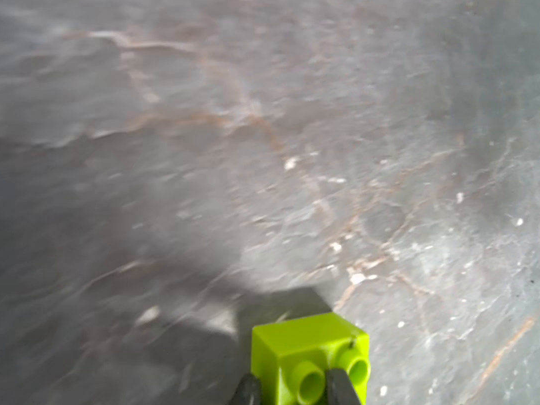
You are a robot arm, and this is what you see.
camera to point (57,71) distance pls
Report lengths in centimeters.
About 8.0 cm

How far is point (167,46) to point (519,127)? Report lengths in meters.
About 0.170 m

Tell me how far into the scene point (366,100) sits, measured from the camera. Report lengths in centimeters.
About 11.9 cm

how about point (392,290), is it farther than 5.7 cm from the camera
Yes

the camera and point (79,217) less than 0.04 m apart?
No

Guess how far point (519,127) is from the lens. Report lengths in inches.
About 6.4 in

